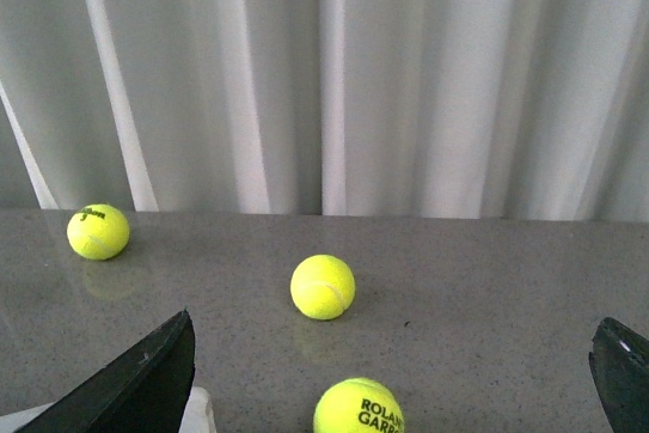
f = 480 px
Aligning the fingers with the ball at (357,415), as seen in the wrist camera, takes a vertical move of 8.6 inches down.
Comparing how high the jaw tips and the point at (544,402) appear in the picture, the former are higher.
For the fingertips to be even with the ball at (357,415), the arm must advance 5.7 inches.
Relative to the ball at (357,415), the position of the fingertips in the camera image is higher.
